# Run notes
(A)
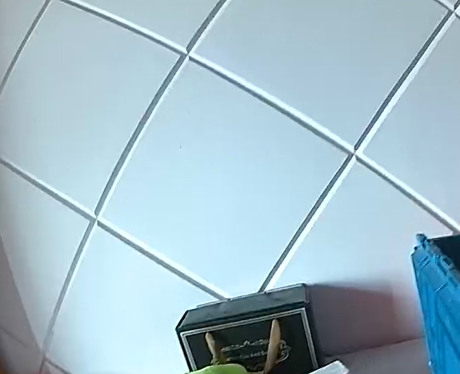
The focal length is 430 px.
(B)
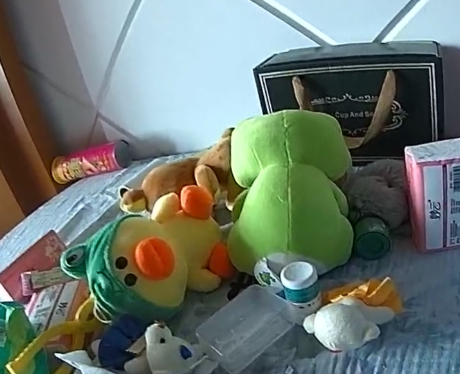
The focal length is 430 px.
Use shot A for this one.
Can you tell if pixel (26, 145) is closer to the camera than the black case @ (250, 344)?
nope
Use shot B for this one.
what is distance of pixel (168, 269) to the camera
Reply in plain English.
17.1 inches, roughly.
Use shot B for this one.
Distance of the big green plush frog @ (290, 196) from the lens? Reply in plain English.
Its depth is about 16.8 inches.
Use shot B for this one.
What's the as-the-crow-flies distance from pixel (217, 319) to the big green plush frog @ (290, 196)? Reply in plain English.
Straight line: 5.6 inches.
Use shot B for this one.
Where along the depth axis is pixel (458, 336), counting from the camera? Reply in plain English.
Around 13.0 inches.
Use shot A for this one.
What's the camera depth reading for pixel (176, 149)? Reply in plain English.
I'd say 36.9 inches.
